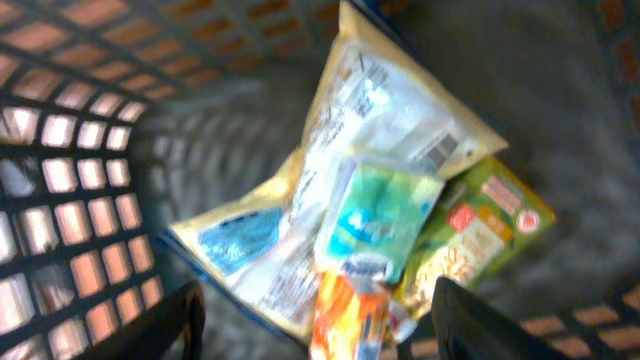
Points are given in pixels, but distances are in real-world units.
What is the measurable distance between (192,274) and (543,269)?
10.82 inches

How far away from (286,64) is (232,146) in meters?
0.08

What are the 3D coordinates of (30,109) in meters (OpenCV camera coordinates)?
(-0.180, -0.044, 0.199)

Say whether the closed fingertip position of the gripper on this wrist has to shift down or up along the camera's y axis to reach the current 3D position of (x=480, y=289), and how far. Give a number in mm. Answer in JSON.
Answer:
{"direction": "down", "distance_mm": 46}

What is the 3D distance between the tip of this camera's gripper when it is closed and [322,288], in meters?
0.12

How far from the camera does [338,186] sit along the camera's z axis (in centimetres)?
19.3

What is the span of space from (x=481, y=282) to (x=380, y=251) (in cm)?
9.5

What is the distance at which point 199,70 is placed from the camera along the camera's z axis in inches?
9.31

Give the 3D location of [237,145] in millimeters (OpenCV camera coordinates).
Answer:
(-70, -29, 269)

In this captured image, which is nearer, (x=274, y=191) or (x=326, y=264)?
(x=326, y=264)

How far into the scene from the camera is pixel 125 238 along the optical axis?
253mm

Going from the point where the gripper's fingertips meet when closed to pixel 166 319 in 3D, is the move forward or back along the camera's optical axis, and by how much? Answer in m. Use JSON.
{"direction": "back", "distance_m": 0.020}

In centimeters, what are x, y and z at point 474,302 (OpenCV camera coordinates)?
(3.8, 3.1, 8.1)

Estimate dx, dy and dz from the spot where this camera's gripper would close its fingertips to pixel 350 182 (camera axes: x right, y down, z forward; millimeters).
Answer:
(17, -33, 90)

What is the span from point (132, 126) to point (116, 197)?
61 millimetres

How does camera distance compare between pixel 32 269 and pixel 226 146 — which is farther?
pixel 226 146

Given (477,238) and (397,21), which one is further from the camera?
(397,21)

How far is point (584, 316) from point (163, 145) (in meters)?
0.34

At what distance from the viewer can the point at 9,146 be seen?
194 mm

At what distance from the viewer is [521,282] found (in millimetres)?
233

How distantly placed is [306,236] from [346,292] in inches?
1.67

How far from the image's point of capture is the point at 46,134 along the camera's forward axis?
21.2cm

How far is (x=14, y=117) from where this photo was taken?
19.5 centimetres

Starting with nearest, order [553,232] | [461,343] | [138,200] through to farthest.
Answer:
[461,343] < [553,232] < [138,200]

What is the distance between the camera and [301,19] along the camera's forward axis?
21.1 cm

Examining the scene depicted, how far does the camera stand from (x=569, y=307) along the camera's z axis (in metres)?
0.22

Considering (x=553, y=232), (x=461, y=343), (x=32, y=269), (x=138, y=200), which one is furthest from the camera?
(x=138, y=200)
